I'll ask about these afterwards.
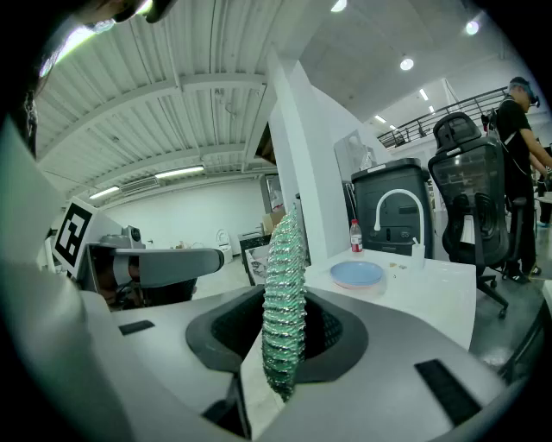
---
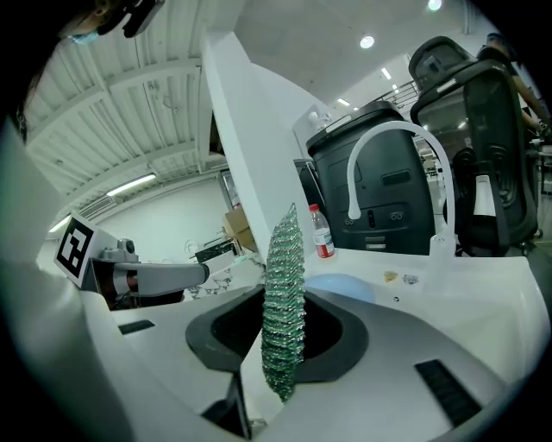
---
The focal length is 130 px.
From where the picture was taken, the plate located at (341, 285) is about 33.8 cm away.
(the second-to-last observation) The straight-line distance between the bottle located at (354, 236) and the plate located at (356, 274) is 22.2 cm.
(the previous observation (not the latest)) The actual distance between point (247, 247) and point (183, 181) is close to 348.9 cm.
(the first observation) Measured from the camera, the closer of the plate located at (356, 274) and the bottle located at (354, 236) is the plate.
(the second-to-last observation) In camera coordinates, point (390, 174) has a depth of 67.4 cm.
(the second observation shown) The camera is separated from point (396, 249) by 47.6 cm.
